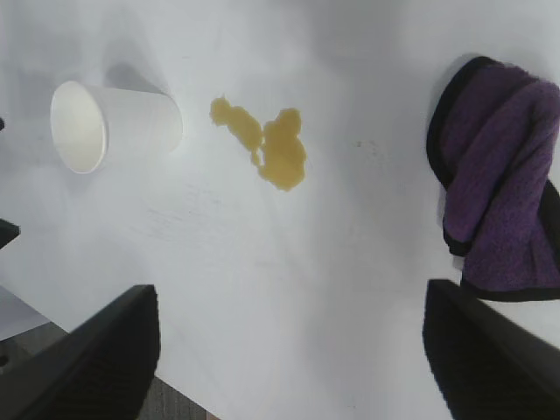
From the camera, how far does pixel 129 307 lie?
102mm

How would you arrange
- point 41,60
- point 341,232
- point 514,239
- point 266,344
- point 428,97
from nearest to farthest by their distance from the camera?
point 514,239 → point 428,97 → point 341,232 → point 266,344 → point 41,60

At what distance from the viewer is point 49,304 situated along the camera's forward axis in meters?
0.561

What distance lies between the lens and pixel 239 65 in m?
0.336

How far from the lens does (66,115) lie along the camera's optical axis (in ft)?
1.053

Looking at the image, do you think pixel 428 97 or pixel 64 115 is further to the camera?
pixel 64 115

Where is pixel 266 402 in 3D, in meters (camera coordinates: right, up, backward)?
(-0.013, -0.162, -0.360)

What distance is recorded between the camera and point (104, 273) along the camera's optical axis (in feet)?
1.560

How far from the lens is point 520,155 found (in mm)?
202

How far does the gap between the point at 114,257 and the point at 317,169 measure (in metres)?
0.261

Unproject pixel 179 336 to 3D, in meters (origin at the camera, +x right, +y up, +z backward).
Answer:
(-0.095, -0.126, -0.414)

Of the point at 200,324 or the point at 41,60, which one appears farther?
the point at 41,60

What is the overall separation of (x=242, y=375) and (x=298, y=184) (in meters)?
0.171

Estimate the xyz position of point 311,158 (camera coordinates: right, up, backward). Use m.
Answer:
(0.020, 0.028, -0.308)

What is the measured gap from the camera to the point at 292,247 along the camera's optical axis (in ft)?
1.074

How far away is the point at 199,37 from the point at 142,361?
0.985ft

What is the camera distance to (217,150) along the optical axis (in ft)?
1.178

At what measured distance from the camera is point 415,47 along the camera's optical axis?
256 mm

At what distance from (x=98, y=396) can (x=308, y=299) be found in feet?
0.809

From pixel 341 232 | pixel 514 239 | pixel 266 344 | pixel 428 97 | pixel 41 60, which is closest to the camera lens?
pixel 514 239

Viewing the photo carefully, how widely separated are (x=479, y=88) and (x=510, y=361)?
16.5 centimetres

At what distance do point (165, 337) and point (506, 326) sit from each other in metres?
0.385

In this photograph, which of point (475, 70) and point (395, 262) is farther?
point (395, 262)
